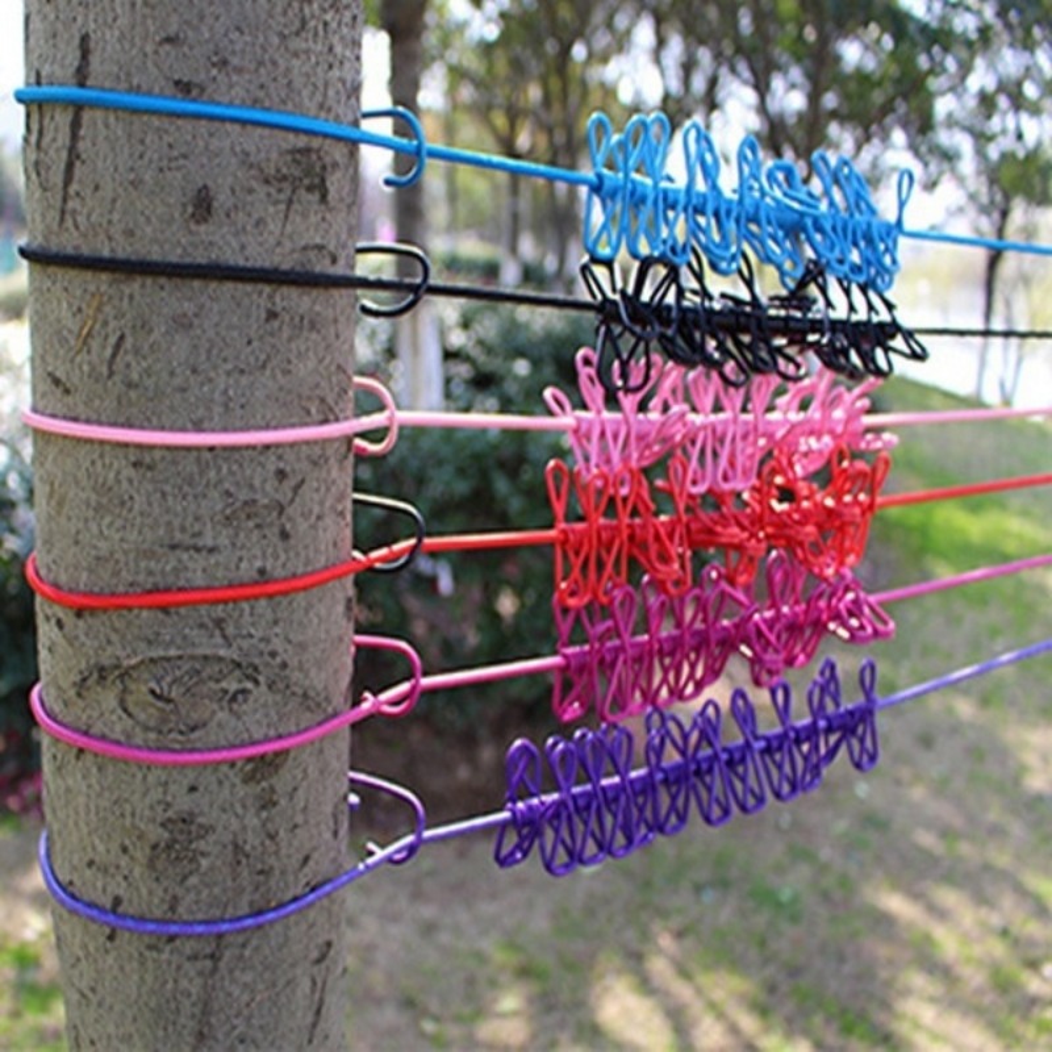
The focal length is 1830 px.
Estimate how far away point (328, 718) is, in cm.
79.9
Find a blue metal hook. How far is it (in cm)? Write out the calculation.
Position in the image: (416, 140)
Endpoints: (395, 107), (414, 182)
Size in pixels = √((414 - 395)² + (182 - 107)²) = 77 px
True size ≈ 3.5 cm
Depth = focal length × true size / size in pixels = 1830 × 3.5 / 77 = 83.2 cm
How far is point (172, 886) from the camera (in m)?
0.773
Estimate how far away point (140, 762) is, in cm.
75.8
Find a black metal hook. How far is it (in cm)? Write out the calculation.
Position in the image: (397, 283)
Endpoints: (395, 317), (397, 241)
Size in pixels = √((397 - 395)² + (317 - 241)²) = 76 px
True size ≈ 3.5 cm
Depth = focal length × true size / size in pixels = 1830 × 3.5 / 76 = 84.3 cm
